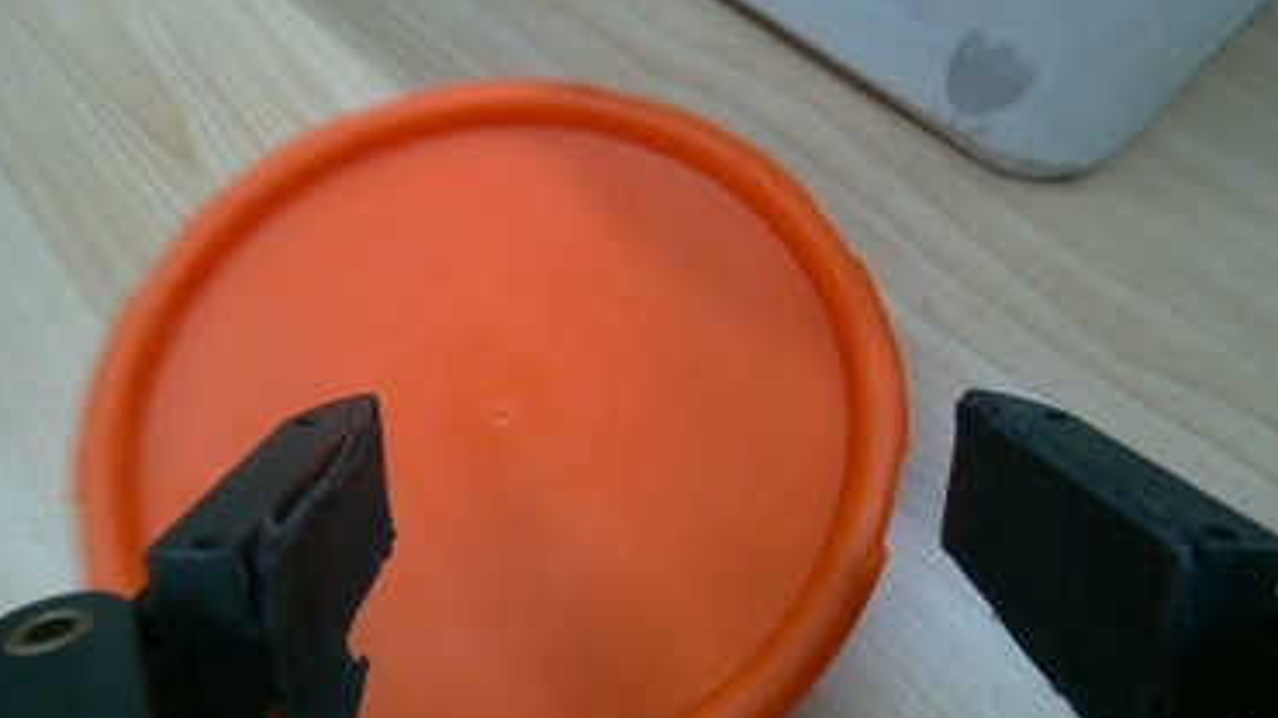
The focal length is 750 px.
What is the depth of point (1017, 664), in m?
0.13
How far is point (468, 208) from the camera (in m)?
0.17
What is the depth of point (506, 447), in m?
0.14
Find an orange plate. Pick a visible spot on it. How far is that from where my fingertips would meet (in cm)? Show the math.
Where the fingertips would meet: pixel (662, 423), depth ≈ 11.2 cm
Orange plate: pixel (519, 253), depth ≈ 16.5 cm
Ahead = object depth - fingertip depth = 16.5 - 11.2 = 5.3 cm
Right of the fingertips ≈ -2.7 cm
Down from the fingertips ≈ -3.4 cm
Distance = √(ahead² + right² + down²) = √(5.3² + (-2.7)² + (-3.4)²) = 6.9 cm
